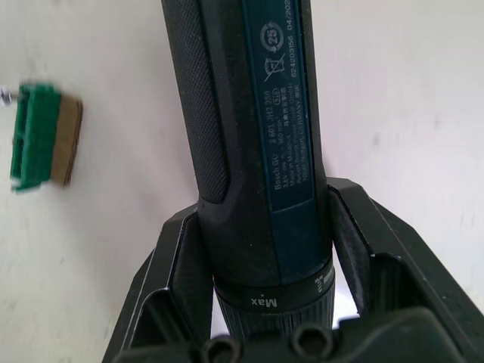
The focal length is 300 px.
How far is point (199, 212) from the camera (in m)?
0.080
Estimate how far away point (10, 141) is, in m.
0.133
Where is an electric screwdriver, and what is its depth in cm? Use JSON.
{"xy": [243, 53], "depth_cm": 6.0}
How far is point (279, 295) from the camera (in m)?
0.078
